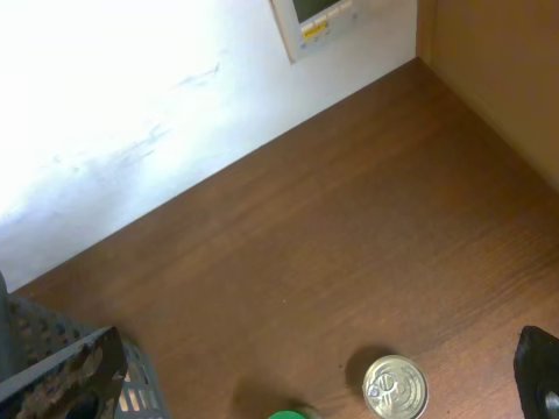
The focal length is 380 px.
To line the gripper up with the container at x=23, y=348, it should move 24.0 cm left and 15.5 cm down.
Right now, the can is 40.0 cm from the gripper tips.
